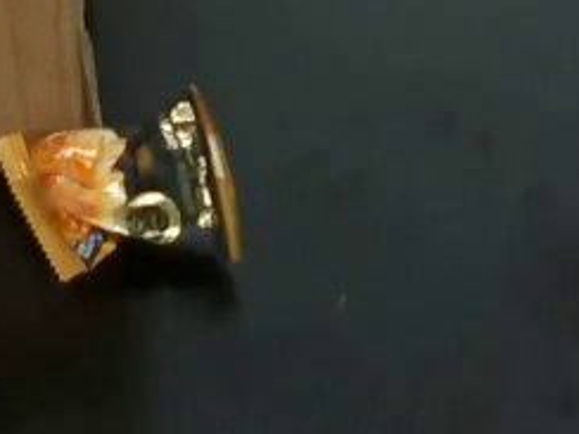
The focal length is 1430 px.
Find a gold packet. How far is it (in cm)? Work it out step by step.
Location: (98, 188)
Opposite edges: (30, 222), (232, 170)
Apparent span = sqrt((232 - 30)^2 + (222 - 170)^2) = 209 px
True span ≈ 7.1 cm
Distance from the camera = focal length * true span / apparent span = 1430 * 7.1 / 209 = 48.6 cm
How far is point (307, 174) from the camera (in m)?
0.504
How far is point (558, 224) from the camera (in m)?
0.479
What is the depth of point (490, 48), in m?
0.560
